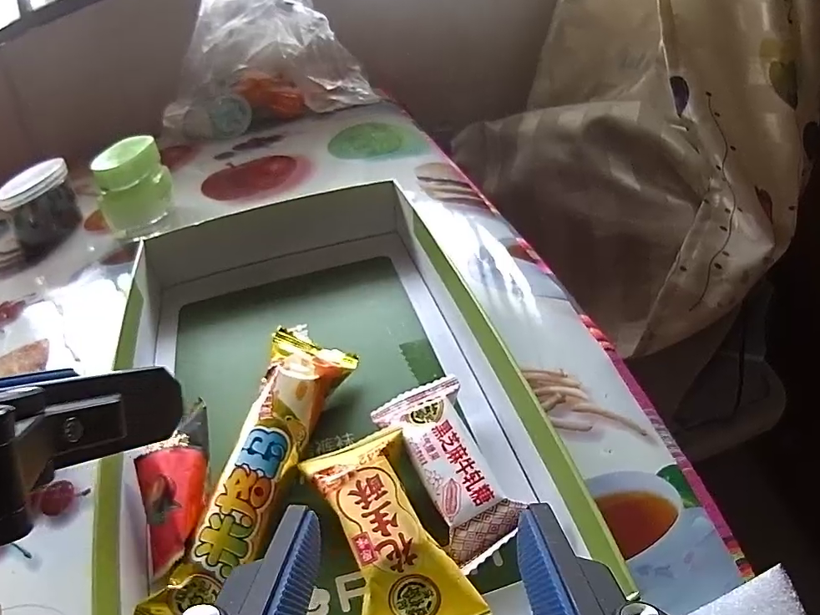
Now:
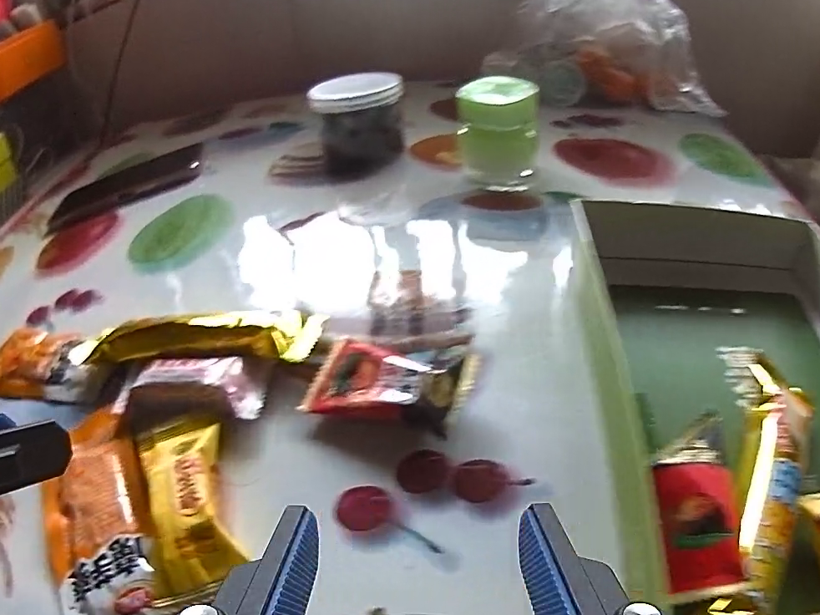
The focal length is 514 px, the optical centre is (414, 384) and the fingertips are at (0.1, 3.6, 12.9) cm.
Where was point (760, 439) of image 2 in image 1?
[251, 413]
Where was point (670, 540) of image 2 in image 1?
[147, 521]
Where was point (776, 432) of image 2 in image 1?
[263, 401]
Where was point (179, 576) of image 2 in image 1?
out of view
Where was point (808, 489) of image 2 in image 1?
[323, 449]
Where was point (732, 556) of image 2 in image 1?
[180, 529]
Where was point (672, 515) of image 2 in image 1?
[148, 501]
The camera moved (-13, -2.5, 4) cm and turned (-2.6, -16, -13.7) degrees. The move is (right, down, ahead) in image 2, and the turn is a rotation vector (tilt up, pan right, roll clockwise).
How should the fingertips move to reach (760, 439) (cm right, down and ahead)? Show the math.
Match in image 1: (251, 413)
Lens distortion: too large to triangulate
Estimated depth ≈ 15.2 cm
Right of the camera ≈ 12.3 cm
Down from the camera ≈ 2.0 cm
From the fingertips = (right, down, depth) − fingertips = (12.3, 2.0, 15.2) − (0.1, 3.6, 12.9) = (12.2, -1.6, 2.3) cm
Between the fingers? no
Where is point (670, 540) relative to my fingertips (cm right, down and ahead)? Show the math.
Match in image 1: (147, 521)
Lens distortion: too large to triangulate
Estimated depth ≈ 13.6 cm
Right of the camera ≈ 7.7 cm
Down from the camera ≈ 4.7 cm
From the fingertips = (right, down, depth) − fingertips = (7.7, 4.7, 13.6) − (0.1, 3.6, 12.9) = (7.6, 1.1, 0.7) cm
Between the fingers? no
